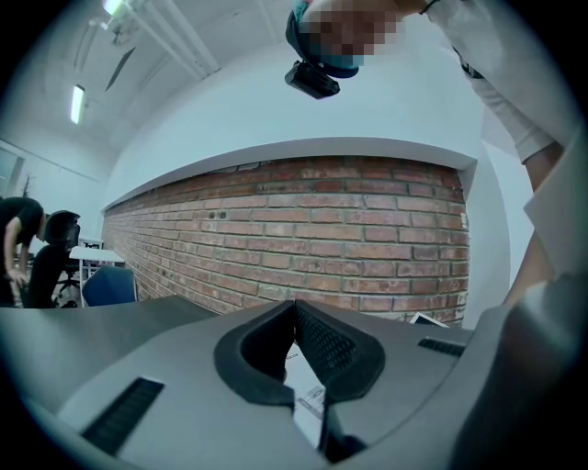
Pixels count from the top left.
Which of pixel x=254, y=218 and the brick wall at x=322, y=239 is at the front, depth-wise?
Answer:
the brick wall at x=322, y=239
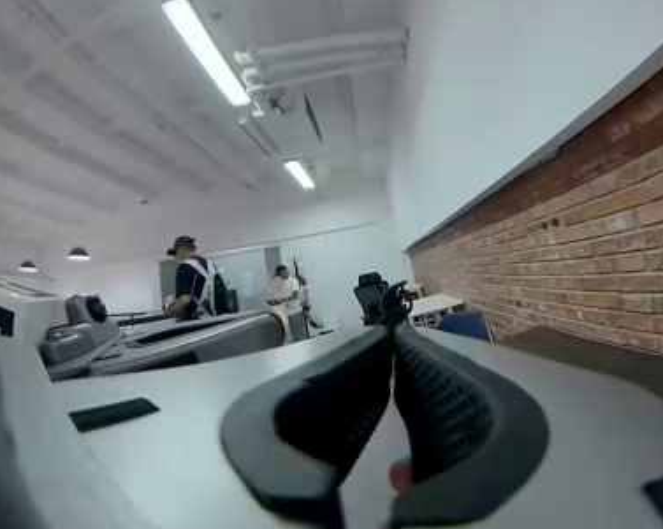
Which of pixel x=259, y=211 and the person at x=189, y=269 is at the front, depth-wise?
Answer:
the person at x=189, y=269
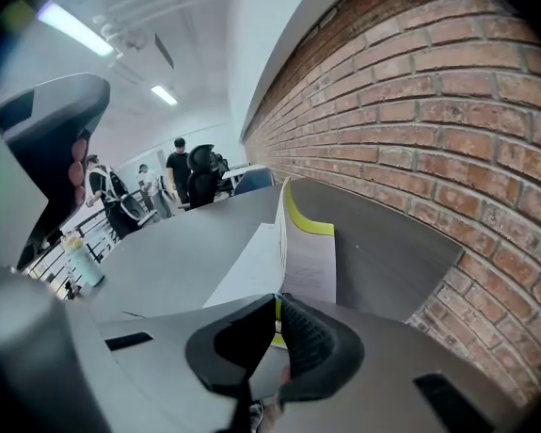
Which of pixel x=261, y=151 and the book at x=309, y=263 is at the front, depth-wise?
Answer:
the book at x=309, y=263
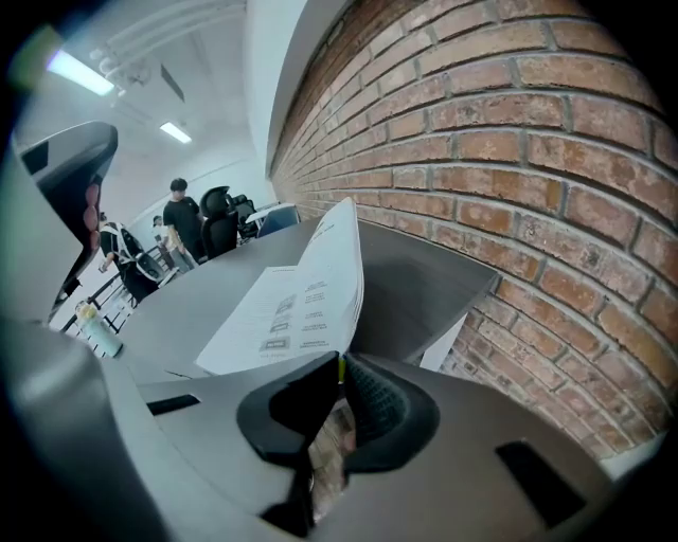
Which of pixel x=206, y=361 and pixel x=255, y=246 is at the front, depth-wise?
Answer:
pixel x=206, y=361
